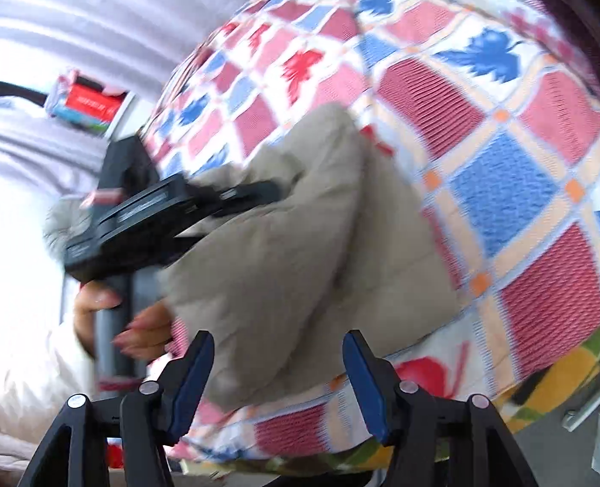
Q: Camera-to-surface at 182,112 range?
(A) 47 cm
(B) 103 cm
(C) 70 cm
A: C
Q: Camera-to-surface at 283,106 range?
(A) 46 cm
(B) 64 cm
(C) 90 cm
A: A
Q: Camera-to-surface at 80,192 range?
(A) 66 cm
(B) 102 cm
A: B
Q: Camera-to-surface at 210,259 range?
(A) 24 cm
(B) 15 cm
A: B
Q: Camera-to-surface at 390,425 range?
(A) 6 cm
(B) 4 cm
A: A
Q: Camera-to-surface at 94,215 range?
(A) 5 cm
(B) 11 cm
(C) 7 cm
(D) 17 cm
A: D
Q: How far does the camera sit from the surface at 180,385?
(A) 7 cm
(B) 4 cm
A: A
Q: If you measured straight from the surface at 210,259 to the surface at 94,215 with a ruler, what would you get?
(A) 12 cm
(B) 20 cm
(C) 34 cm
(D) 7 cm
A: A
